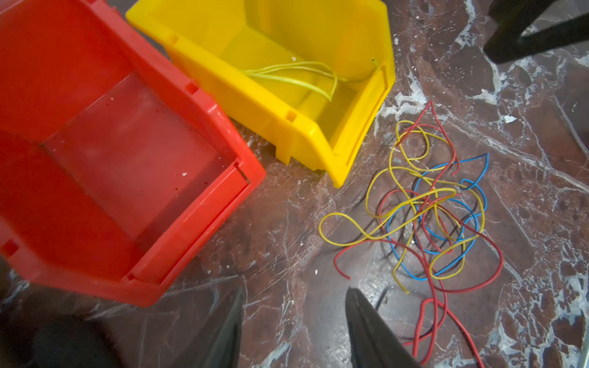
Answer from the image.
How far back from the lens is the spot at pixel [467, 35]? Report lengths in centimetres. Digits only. 27.0
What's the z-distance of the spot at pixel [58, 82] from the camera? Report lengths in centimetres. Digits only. 16.5
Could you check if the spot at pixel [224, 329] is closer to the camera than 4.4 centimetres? nope
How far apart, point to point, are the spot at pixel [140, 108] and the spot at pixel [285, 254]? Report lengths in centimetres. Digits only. 18.9
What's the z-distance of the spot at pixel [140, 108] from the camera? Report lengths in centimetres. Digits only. 19.7
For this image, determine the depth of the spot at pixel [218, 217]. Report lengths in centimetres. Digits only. 15.3
